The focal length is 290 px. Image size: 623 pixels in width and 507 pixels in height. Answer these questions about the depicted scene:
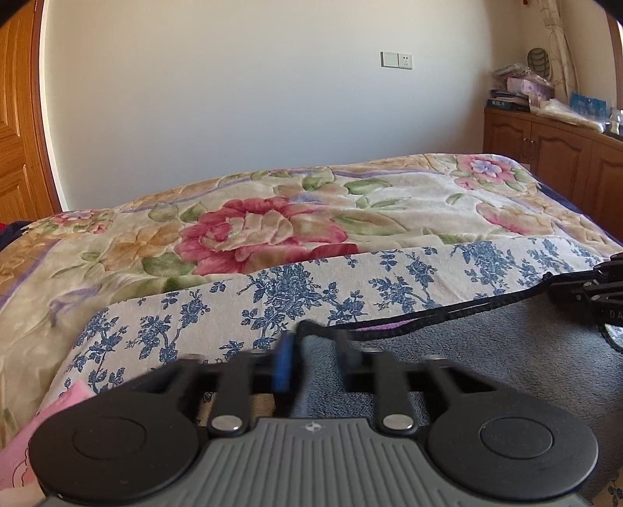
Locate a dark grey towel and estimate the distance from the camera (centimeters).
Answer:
[486,351], 17.6 centimeters

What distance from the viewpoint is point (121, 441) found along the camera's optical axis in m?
0.045

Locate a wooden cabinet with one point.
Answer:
[553,156]

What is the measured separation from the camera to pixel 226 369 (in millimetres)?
84

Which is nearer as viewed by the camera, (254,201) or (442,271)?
(442,271)

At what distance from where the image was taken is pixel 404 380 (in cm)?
7.9

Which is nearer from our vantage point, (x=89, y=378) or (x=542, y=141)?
(x=89, y=378)

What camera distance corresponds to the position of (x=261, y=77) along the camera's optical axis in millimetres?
1129

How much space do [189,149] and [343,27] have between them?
3.211 ft

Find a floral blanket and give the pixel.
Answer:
(272,226)

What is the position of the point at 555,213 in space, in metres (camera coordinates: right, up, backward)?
(0.529, 0.124, -0.461)

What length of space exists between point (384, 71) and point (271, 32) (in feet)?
1.938

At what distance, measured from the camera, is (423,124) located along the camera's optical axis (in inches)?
52.99

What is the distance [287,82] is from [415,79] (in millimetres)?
665

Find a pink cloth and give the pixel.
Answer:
[38, 419]

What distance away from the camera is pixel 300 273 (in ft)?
0.953

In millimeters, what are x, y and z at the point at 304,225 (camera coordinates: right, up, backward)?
(-14, 68, -443)

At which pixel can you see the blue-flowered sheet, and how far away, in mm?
(311, 288), 271 mm

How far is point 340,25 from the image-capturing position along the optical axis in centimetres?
102.8

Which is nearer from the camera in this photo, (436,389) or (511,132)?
(436,389)

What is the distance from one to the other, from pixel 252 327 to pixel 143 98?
1442 millimetres

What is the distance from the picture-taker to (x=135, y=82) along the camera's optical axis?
39.09 inches
